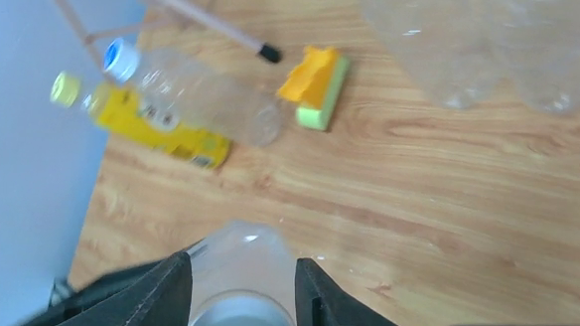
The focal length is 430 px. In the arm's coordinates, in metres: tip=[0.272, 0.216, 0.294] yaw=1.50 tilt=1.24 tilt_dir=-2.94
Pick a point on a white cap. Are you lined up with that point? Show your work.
White cap: at (121, 61)
Where the gripper would land if lowered straight down: (463, 299)
Gap right in the picture: about -0.213 m
Gap up in the picture: about 0.214 m
Picture right, in the arm's axes = (cos(yaw), sin(yaw)) = (cos(1.50), sin(1.50)) = (0.071, 0.997)
Picture up, in the arm's axes = (-sin(yaw), cos(yaw)) = (-0.997, 0.071)
Move = gap right * picture right + gap up * picture up = -0.213 * (0.071, 0.997) + 0.214 * (-0.997, 0.071) = (-0.228, -0.197) m
New position = tip + move = (0.272, 0.216) + (-0.228, -0.197) = (0.044, 0.019) m
Length of the move = sqrt((-0.228)^2 + (-0.197)^2) = 0.301 m
Lined up (within 0.02 m)? 0.301 >= 0.02, so no
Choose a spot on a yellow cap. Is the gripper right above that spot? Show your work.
Yellow cap: at (69, 83)
Where the gripper would land if lowered straight down: (463, 299)
Gap right in the picture: about -0.292 m
Gap up in the picture: about 0.219 m
Picture right, in the arm's axes = (cos(yaw), sin(yaw)) = (cos(1.50), sin(1.50)) = (0.071, 0.997)
Picture up, in the arm's axes = (-sin(yaw), cos(yaw)) = (-0.997, 0.071)
Move = gap right * picture right + gap up * picture up = -0.292 * (0.071, 0.997) + 0.219 * (-0.997, 0.071) = (-0.239, -0.276) m
New position = tip + move = (0.272, 0.216) + (-0.239, -0.276) = (0.033, -0.060) m
Length of the move = sqrt((-0.239)^2 + (-0.276)^2) = 0.365 m
Lined up (within 0.02 m)? 0.365 >= 0.02, so no
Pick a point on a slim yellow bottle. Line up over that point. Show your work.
Slim yellow bottle: at (121, 112)
Where the gripper would land if lowered straight down: (463, 299)
Gap right in the picture: about -0.281 m
Gap up in the picture: about 0.206 m
Picture right, in the arm's axes = (cos(yaw), sin(yaw)) = (cos(1.50), sin(1.50)) = (0.071, 0.997)
Picture up, in the arm's axes = (-sin(yaw), cos(yaw)) = (-0.997, 0.071)
Move = gap right * picture right + gap up * picture up = -0.281 * (0.071, 0.997) + 0.206 * (-0.997, 0.071) = (-0.225, -0.266) m
New position = tip + move = (0.272, 0.216) + (-0.225, -0.266) = (0.047, -0.050) m
Length of the move = sqrt((-0.225)^2 + (-0.266)^2) = 0.348 m
Lined up before the move (within 0.02 m)? 0.348 >= 0.02, so no
